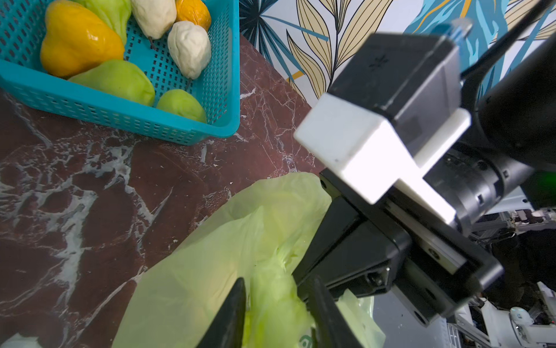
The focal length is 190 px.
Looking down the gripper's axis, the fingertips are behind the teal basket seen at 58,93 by 0.116 m.
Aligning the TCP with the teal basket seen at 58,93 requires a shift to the left.
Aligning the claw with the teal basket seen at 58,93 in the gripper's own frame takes 0.188 m left and 0.070 m up.
